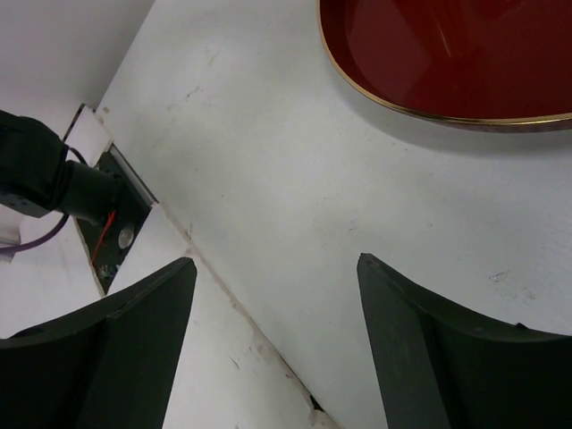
Estimate the real-world distance between pixel (293, 104) and pixel (493, 172). Use meters. Number only.
Answer:
0.167
What's the depth to pixel (293, 104), in meters? Number only.
Answer:
0.292
the camera and pixel (493, 172) more than 0.07 metres apart?
Answer:
Yes
Need depth of pixel (424, 366) from the camera. Use meters. Number only.
Answer:
0.076
the depth at pixel (357, 190), in meters? Number only.
Answer:
0.230
So how far away from us is pixel (226, 278) in this picture, in meters? Number only.
Answer:
0.281
dist pixel (424, 366) to pixel (437, 211), in meters? Number only.
Answer:
0.134
